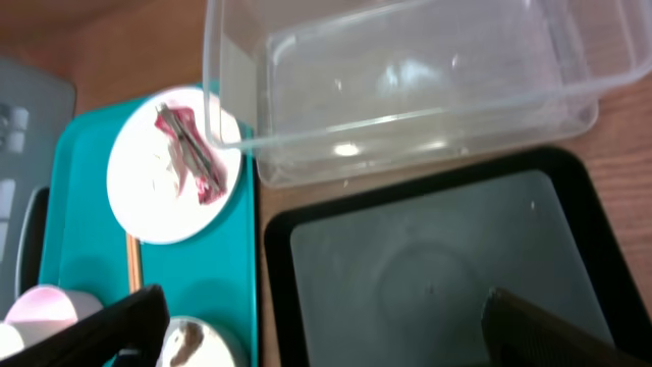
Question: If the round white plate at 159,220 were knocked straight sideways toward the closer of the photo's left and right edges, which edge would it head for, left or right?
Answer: left

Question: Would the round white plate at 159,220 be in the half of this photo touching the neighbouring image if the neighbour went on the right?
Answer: no

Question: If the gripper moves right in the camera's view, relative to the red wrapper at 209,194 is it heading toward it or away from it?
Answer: away from it

